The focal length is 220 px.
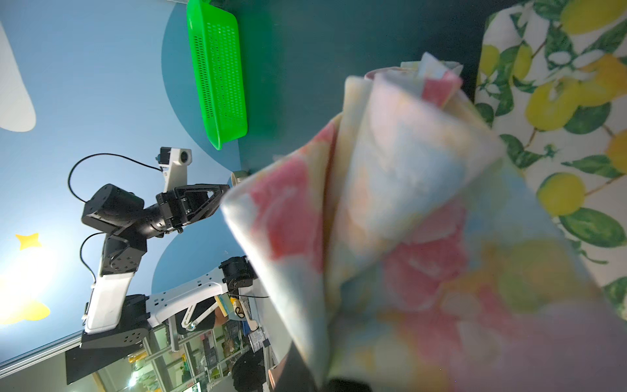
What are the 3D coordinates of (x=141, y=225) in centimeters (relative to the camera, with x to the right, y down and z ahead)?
(-32.6, 7.7, 41.3)

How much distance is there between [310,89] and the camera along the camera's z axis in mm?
369

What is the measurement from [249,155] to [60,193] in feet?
1.71

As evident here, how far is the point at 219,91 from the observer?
584 millimetres

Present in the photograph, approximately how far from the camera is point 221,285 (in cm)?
62.9

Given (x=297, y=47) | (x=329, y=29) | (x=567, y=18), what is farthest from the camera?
(x=297, y=47)

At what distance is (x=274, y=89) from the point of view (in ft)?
1.57

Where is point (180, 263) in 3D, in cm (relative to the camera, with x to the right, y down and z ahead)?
(-56.2, 31.9, 91.8)

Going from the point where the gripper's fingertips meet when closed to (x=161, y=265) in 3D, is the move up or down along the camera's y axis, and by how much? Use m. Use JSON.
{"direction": "down", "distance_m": 0.259}

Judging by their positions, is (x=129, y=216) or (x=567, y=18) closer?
(x=567, y=18)

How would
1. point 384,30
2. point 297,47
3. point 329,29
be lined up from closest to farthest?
point 384,30 < point 329,29 < point 297,47

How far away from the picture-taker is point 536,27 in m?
0.14

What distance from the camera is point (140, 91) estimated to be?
659 millimetres

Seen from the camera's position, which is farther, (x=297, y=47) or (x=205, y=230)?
(x=205, y=230)

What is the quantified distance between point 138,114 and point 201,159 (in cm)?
21.8

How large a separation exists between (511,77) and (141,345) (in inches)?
31.23

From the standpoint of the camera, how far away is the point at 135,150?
690 millimetres

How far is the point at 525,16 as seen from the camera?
0.14 meters

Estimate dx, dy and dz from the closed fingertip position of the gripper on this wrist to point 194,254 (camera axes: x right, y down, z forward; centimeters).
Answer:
(-51.5, 23.9, 84.9)

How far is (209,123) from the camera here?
30.02 inches

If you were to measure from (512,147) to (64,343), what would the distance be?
1138mm

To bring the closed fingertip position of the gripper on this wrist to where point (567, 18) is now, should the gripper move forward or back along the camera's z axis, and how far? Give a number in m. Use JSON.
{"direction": "forward", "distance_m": 0.028}

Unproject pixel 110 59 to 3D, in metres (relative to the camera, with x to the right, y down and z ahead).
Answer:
(-0.563, -0.314, 0.602)

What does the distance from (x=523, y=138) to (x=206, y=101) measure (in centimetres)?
82.2

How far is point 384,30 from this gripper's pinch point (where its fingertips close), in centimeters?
25.7

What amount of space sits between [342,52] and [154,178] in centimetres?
75.4

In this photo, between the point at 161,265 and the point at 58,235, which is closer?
the point at 58,235
